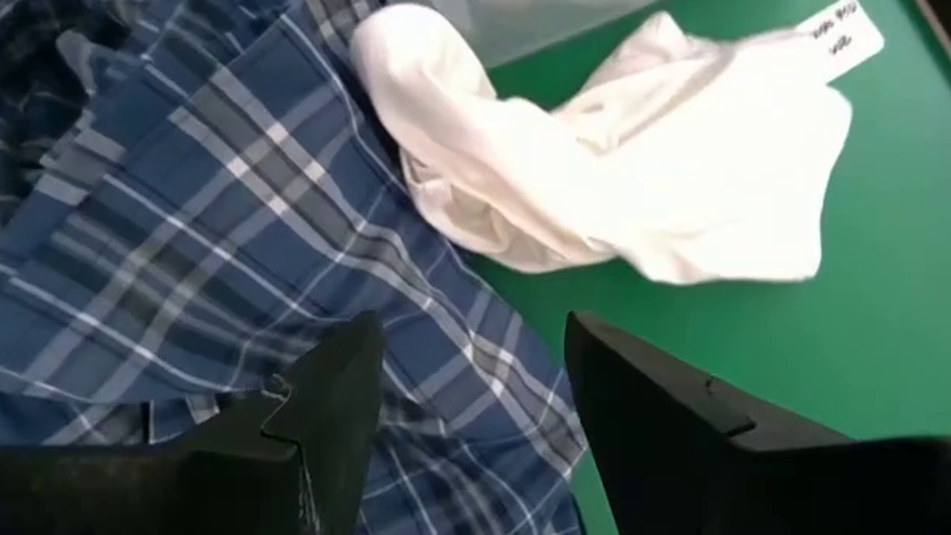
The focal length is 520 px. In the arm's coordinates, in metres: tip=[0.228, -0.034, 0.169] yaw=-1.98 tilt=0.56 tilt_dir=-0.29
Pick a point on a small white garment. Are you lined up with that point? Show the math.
Small white garment: pixel (668, 174)
Going straight down, the gripper lands at: (482, 344)
Offset right in the picture: about 0.087 m
Offset up in the picture: about 0.077 m
Picture right, in the arm's axes = (cos(yaw), sin(yaw)) = (cos(-1.98), sin(-1.98)) = (-0.398, -0.917)
Picture up, in the arm's axes = (-sin(yaw), cos(yaw)) = (0.917, -0.398)
Move = offset right * picture right + offset up * picture up = 0.087 * (-0.398, -0.917) + 0.077 * (0.917, -0.398) = (0.036, -0.110) m
New position = tip + move = (0.228, -0.034) + (0.036, -0.110) = (0.264, -0.144) m
Distance to move = sqrt(0.036^2 + (-0.110)^2) = 0.116 m
Lined up (within 0.02 m)? 0.116 >= 0.02, so no
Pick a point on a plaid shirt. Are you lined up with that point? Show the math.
Plaid shirt: pixel (175, 221)
Going straight down, the gripper lands at: (482, 344)
Offset right in the picture: about -0.098 m
Offset up in the picture: about 0.038 m
Picture right, in the arm's axes = (cos(yaw), sin(yaw)) = (cos(-1.98), sin(-1.98)) = (-0.398, -0.917)
Picture up, in the arm's axes = (-sin(yaw), cos(yaw)) = (0.917, -0.398)
Move = offset right * picture right + offset up * picture up = -0.098 * (-0.398, -0.917) + 0.038 * (0.917, -0.398) = (0.074, 0.075) m
New position = tip + move = (0.228, -0.034) + (0.074, 0.075) = (0.302, 0.041) m
Distance to move = sqrt(0.074^2 + 0.075^2) = 0.105 m
Lined up (within 0.02 m)? 0.105 >= 0.02, so no
